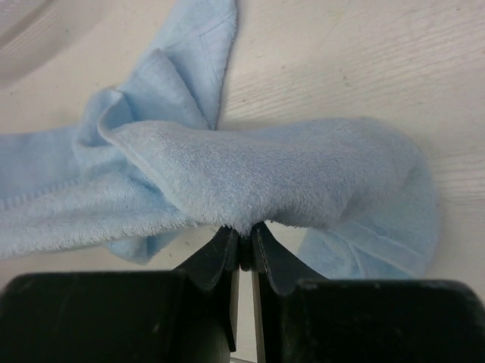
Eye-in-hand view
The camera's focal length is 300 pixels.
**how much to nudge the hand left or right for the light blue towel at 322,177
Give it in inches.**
right 1.5

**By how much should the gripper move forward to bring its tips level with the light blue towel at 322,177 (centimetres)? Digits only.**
1.9

